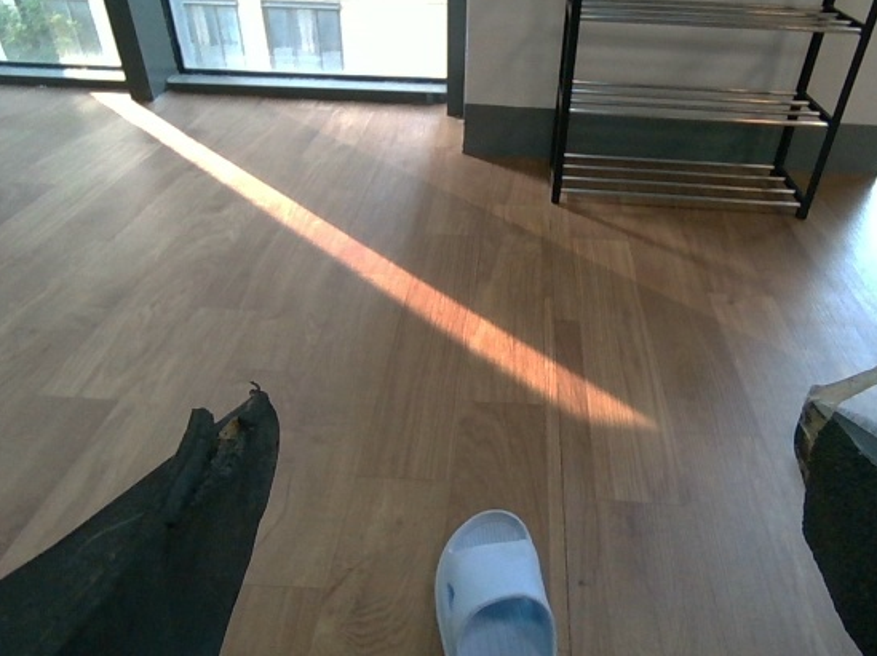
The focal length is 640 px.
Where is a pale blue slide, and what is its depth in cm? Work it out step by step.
Location: (494, 612)
Endpoints: (436, 588), (541, 582)
Span in the image = sqrt((541 - 436)^2 + (588 - 582)^2) = 105 px
Physical span ≈ 8.9 cm
Depth = focal length * physical span / span in the image = 640 * 8.9 / 105 = 54.2 cm
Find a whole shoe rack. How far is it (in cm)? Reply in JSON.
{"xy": [579, 173], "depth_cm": 134.1}
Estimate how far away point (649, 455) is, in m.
0.712
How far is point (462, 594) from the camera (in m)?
0.515
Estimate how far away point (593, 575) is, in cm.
60.1
